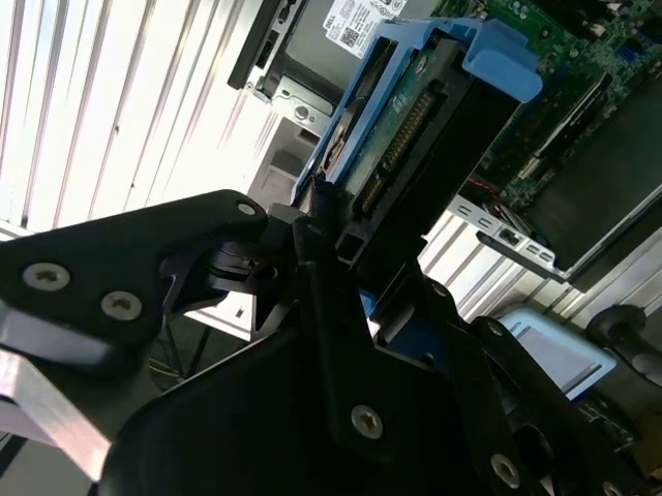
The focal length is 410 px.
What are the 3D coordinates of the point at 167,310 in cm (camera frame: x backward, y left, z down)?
(-9.4, 3.7, 1.5)

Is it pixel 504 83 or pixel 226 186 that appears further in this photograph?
pixel 226 186

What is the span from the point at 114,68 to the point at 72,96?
0.064 metres

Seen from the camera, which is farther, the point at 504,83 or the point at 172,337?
the point at 172,337

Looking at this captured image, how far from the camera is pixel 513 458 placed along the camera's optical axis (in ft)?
0.236

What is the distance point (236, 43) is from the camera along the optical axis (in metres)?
0.436

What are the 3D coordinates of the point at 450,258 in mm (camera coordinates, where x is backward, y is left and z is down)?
(-569, -168, 18)

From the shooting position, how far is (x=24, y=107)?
0.477 meters

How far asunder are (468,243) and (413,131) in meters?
0.471

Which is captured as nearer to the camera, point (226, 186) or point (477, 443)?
point (477, 443)

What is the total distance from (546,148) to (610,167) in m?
0.068

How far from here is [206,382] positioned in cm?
6.6

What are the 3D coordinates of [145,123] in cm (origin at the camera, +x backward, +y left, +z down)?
(-48.3, 21.7, -14.5)

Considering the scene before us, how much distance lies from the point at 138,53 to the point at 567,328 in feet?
2.267

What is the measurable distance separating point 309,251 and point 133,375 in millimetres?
50

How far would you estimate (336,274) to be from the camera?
0.099m

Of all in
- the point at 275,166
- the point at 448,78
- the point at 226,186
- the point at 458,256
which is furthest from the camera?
the point at 458,256

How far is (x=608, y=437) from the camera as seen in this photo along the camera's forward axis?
192.4cm

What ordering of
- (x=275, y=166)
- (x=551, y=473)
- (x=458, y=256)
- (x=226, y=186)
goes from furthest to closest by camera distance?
(x=458, y=256) → (x=226, y=186) → (x=275, y=166) → (x=551, y=473)

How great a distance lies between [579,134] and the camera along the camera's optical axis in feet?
1.485

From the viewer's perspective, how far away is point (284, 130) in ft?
1.560

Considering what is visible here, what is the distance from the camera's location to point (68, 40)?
438mm

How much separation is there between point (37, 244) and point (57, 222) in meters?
0.581
